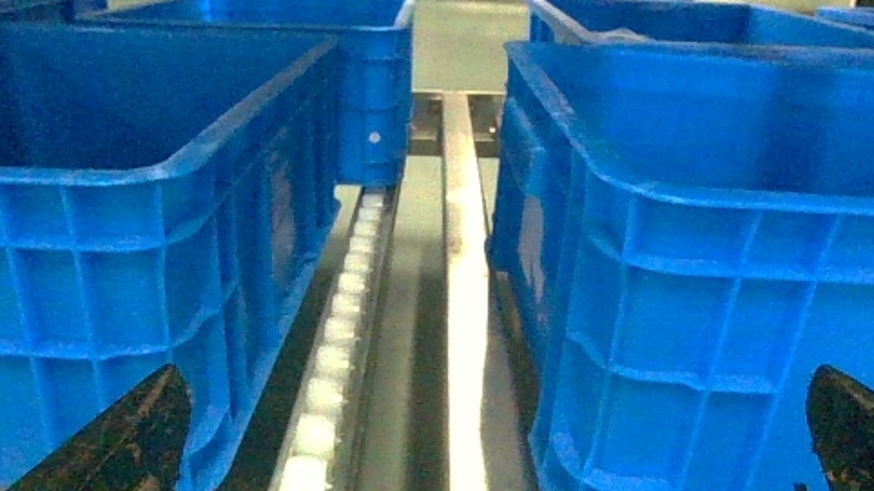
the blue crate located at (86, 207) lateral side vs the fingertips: left
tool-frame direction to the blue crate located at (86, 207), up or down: down
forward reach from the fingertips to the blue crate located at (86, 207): 160 millimetres
